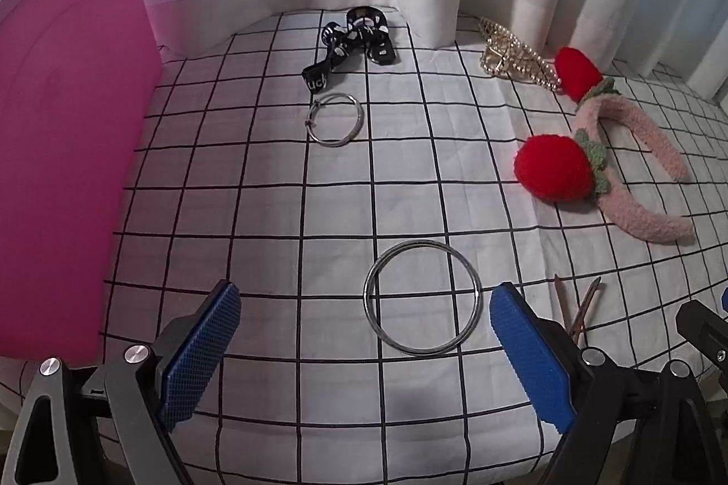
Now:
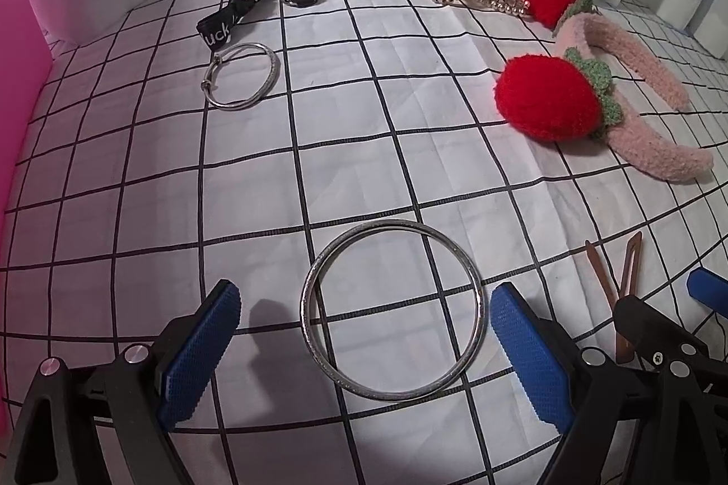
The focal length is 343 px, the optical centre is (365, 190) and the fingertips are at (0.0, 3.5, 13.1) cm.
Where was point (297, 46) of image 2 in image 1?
[377, 101]
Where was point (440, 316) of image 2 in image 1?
[450, 306]
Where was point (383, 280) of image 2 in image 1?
[418, 278]
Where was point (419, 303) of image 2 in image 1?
[438, 296]
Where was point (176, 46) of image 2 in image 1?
[280, 81]
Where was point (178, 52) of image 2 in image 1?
[282, 87]
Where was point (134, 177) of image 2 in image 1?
[249, 183]
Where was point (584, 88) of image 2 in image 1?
[582, 163]
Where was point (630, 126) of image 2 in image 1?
[614, 196]
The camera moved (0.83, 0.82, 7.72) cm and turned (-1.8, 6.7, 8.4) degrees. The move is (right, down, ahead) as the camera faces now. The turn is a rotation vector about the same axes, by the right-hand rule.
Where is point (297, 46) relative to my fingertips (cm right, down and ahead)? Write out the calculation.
Match in image 1: (377, 101)
Lens distortion: too large to triangulate
Estimated depth ≈ 19.3 cm
Right of the camera ≈ -4.2 cm
Down from the camera ≈ -8.8 cm
From the fingertips = (right, down, depth) − fingertips = (-4.2, -8.8, 19.3) − (0.0, 3.5, 13.1) = (-4.2, -12.3, 6.2) cm
Between the fingers? no
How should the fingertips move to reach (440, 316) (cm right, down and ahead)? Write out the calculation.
Match in image 1: (450, 306)
Lens distortion: small
With the camera's turn undone = (450, 306) rotated by (1.8, -6.7, -8.4) degrees = (423, 281)
Shift in y = 281 − 316 = -35 px
Pixels from centre = 281 − 190 = 91 px
Depth = (focal length × move down − pixels from centre × move ahead) / shift = (343 × 0.82 − 91 × 7.72) / (-35) = (281.26 − 702.52) / (-35) = -421.26 / (-35) = 12.0 cm
Right of the camera ≈ 2.8 cm
Down from the camera ≈ 4.7 cm
From the fingertips = (right, down, depth) − fingertips = (2.8, 4.7, 12.0) − (0.0, 3.5, 13.1) = (2.8, 1.2, -1.1) cm
Between the fingers? maybe
